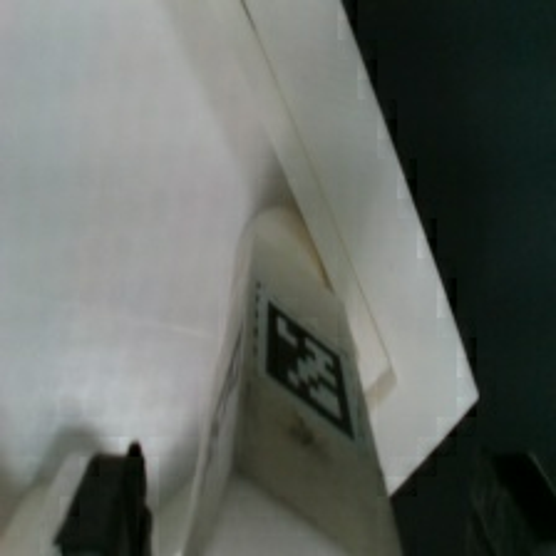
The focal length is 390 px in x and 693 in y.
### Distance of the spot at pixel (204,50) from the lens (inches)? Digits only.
5.1

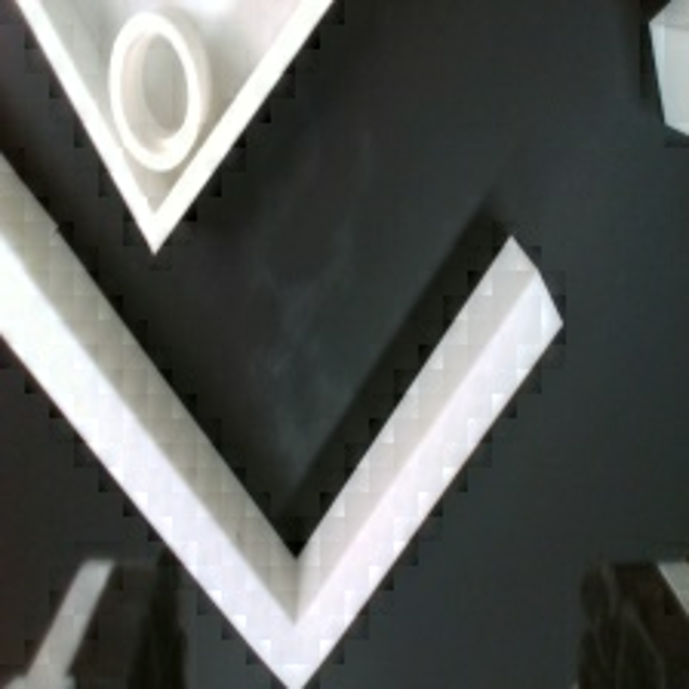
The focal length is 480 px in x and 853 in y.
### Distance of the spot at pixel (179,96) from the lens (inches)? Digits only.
8.2

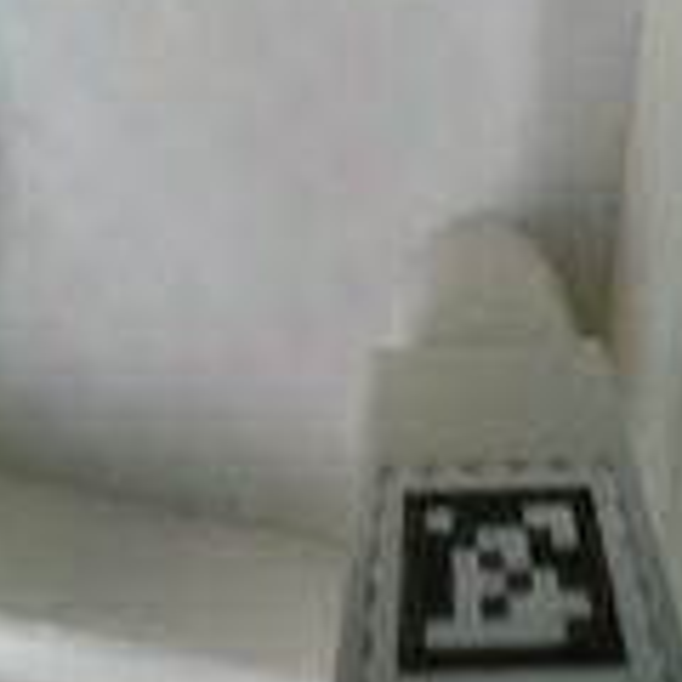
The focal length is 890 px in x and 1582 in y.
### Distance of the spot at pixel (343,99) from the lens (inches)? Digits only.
5.6

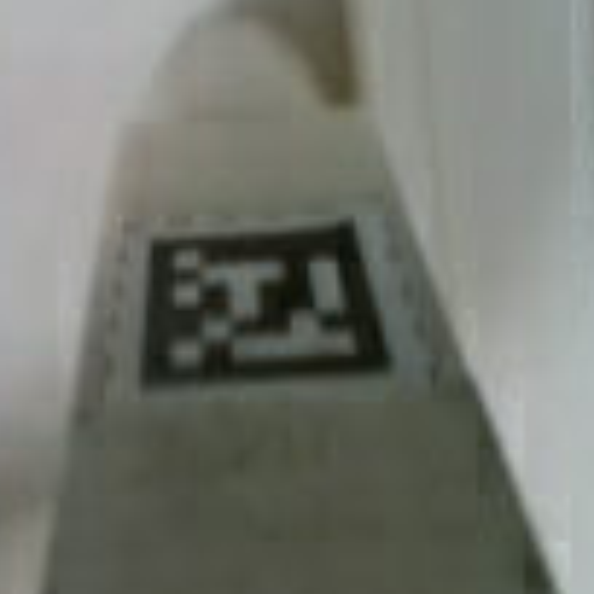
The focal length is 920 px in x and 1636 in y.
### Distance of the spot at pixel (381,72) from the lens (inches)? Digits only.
4.4

